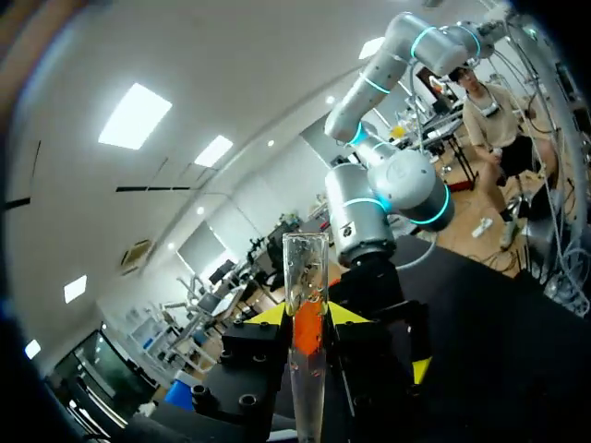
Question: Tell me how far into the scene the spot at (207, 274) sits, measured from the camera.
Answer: 5.49 m

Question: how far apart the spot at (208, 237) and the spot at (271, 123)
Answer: 3.75 m

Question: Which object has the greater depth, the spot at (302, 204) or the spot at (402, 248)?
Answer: the spot at (302, 204)

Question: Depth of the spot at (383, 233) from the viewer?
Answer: 0.27 m

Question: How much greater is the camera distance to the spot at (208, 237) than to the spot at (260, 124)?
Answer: 2.18 m

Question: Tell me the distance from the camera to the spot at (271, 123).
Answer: 3.37 m

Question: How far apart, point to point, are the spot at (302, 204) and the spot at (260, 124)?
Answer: 2.50 m

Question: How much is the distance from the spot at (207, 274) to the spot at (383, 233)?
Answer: 6.26 m

